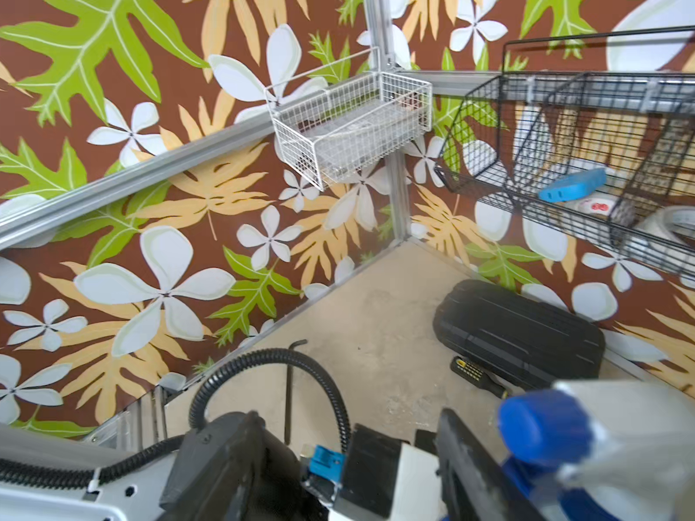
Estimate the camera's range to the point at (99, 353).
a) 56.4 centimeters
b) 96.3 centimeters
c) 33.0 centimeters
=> a
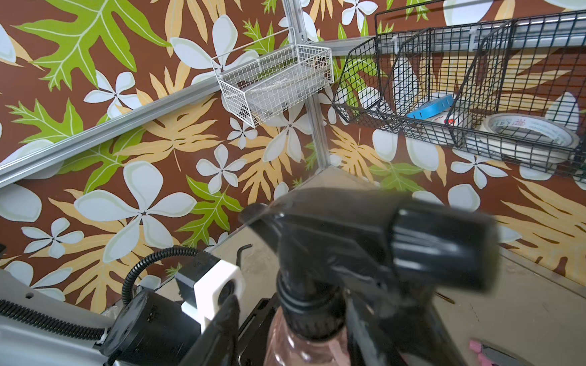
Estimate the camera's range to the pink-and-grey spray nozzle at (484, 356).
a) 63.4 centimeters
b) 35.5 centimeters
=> b
